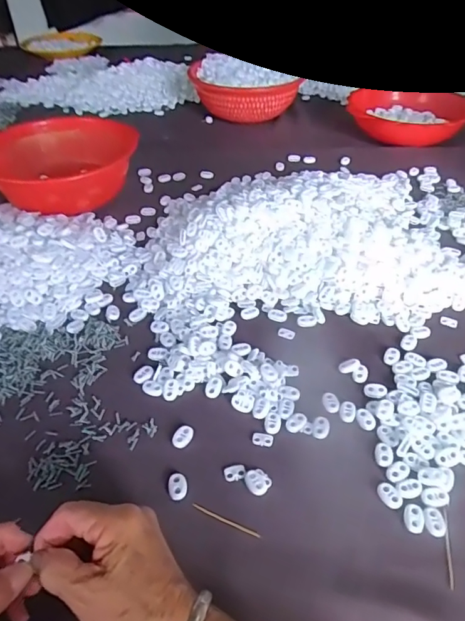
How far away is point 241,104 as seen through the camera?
0.987m

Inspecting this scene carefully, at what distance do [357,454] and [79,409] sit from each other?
10.51 inches

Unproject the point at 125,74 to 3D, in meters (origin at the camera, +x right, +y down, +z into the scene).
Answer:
(-0.267, -0.589, 1.164)

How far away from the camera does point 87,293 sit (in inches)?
22.64

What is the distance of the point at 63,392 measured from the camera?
0.472 metres

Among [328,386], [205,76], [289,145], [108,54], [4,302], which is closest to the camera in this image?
[328,386]

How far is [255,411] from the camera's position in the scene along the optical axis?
450 mm

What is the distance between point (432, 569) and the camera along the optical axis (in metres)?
0.351

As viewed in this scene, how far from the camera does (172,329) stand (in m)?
0.533

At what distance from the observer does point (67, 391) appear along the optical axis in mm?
474

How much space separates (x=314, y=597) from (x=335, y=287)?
0.341m

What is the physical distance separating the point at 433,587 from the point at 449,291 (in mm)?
346

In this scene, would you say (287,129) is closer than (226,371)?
No

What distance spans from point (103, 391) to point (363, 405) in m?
0.261

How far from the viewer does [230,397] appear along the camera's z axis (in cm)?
46.8

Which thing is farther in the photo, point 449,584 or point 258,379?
point 258,379

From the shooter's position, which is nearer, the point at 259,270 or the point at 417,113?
the point at 259,270

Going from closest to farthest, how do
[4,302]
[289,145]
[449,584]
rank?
[449,584]
[4,302]
[289,145]

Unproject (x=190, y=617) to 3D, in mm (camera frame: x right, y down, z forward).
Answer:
(-25, 183, 278)

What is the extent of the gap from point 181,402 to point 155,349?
75mm

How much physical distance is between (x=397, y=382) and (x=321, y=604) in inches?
8.80

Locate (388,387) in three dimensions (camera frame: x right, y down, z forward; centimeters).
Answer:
(15.8, 7.8, 47.1)

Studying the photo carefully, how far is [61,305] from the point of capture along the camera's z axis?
1.820 feet
